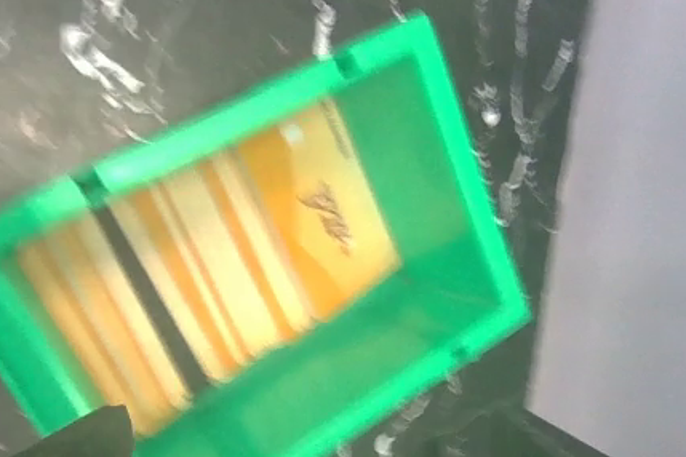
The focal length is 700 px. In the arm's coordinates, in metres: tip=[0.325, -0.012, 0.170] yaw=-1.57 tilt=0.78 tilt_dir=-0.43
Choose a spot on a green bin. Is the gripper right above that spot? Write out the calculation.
Green bin: pixel (322, 387)
Going straight down, the gripper lands at: (157, 319)
Gap right in the image ≈ 0.056 m
Gap up in the image ≈ -0.025 m
Image right, in the arm's axes = (cos(yaw), sin(yaw)) = (cos(-1.57), sin(-1.57)) = (0.001, -1.000)
Image up, in the arm's axes = (-sin(yaw), cos(yaw)) = (1.000, 0.001)
Move = gap right × image right + gap up × image up = 0.056 × (0.001, -1.000) + (-0.025) × (1.000, 0.001) = (-0.025, -0.056) m
New position = tip + move = (0.325, -0.012) + (-0.025, -0.056) = (0.300, -0.068) m
Distance to move = √((-0.025)² + (-0.056)²) = 0.061 m
Lined up (within 0.02 m)? 0.061 ≥ 0.02, so no
